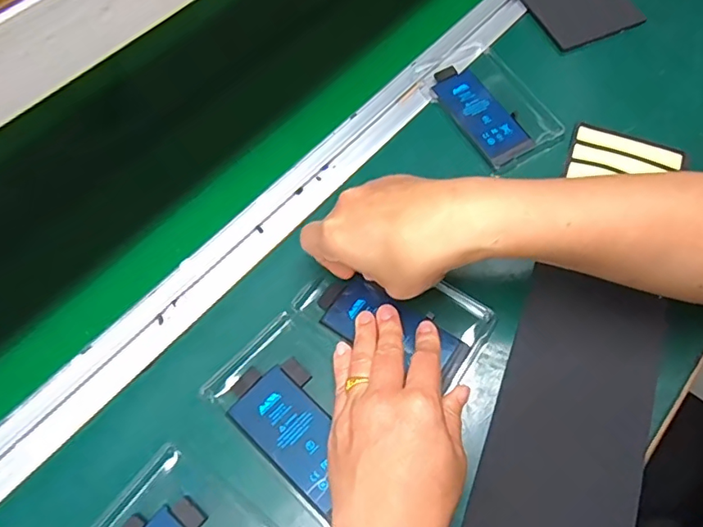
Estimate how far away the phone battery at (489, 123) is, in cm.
46.2
